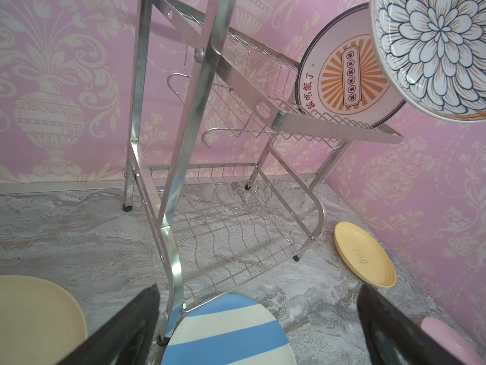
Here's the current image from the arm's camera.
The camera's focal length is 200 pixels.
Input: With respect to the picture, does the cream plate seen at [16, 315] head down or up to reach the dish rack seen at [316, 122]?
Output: Up.
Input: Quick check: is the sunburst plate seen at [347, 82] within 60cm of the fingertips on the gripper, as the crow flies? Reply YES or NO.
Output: YES.
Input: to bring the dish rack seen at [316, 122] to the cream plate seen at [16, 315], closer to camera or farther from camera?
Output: Farther.
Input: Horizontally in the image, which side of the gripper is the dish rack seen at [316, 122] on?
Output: Right.
